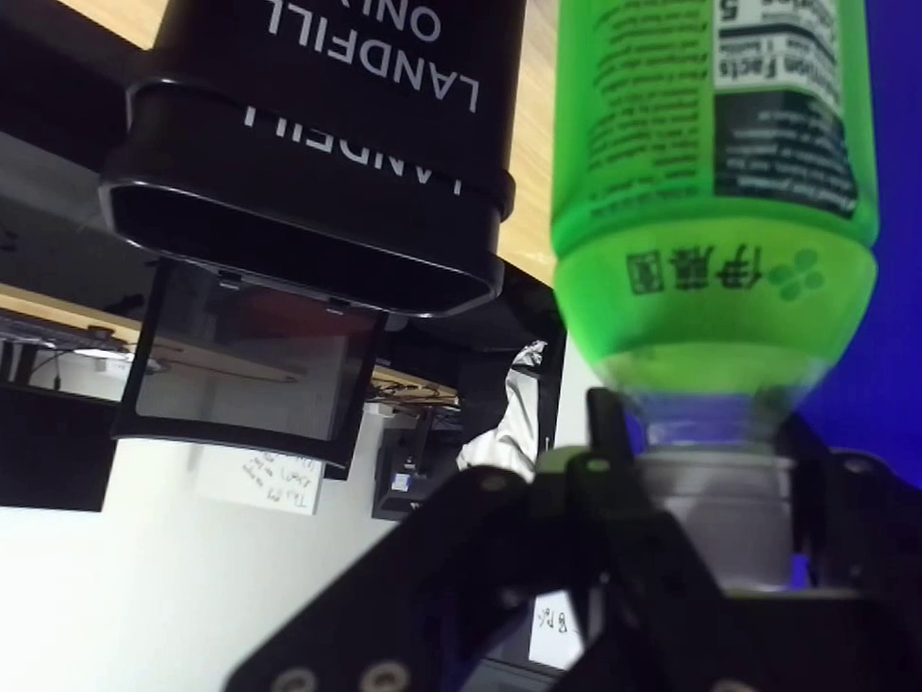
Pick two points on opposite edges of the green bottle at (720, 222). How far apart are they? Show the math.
Actual span ~ 6.7 cm
Opposite edges: (552, 222), (878, 222)
Apparent span = 878 - 552 = 326 px
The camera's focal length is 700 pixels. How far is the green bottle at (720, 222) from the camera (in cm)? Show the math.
Depth = focal length * actual span / apparent span = 700 * 6.7 / 326 = 14.4 cm
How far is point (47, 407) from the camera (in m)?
2.371
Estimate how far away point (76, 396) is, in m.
2.450
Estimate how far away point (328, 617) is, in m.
0.088
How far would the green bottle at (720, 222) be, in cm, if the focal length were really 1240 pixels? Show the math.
Depth = focal length * actual span / apparent span = 1240 * 6.7 / 326 = 25.5 cm
